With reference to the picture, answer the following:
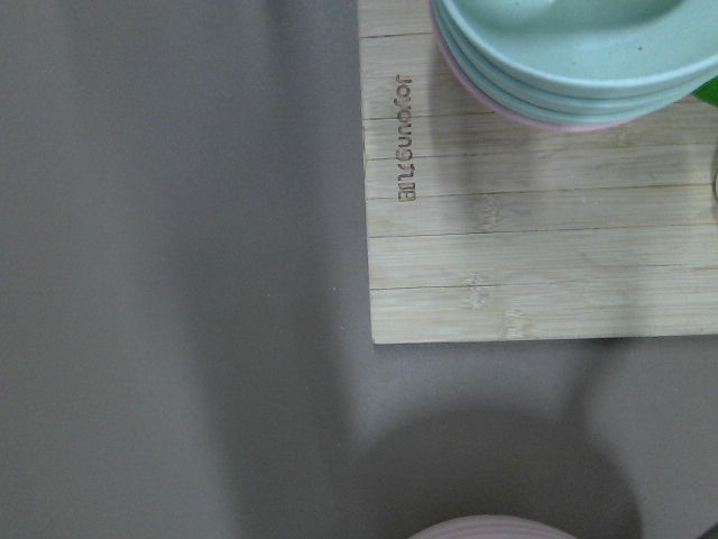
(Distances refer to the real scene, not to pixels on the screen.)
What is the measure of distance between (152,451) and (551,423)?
0.261m

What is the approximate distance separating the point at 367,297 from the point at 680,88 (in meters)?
0.196

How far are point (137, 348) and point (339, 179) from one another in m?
0.172

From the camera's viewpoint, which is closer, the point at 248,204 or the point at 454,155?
the point at 454,155

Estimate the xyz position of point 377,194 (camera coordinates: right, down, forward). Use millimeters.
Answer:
(10, -42, 301)

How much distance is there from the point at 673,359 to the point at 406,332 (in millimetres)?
165

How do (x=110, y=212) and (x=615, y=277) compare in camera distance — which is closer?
(x=615, y=277)

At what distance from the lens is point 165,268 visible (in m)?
0.332

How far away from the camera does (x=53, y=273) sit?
1.105ft

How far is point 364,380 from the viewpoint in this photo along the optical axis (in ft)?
1.087

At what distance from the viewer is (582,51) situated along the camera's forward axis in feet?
0.729

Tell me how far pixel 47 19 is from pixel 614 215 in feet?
1.181

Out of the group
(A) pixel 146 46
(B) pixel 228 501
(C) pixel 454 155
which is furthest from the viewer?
(B) pixel 228 501

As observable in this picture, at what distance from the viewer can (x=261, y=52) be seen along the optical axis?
1.027 ft

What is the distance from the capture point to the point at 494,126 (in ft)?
0.960

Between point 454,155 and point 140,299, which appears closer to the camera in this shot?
point 454,155

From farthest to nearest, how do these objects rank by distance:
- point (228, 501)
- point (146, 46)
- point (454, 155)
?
1. point (228, 501)
2. point (146, 46)
3. point (454, 155)

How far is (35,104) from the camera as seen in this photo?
12.80 inches

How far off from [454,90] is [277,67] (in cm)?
10.7

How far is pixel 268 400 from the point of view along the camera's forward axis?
337 mm

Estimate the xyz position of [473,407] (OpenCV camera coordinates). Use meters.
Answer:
(0.072, 0.088, 0.328)

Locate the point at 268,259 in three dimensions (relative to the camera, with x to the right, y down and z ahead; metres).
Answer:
(-0.058, -0.005, 0.327)

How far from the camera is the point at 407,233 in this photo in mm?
303
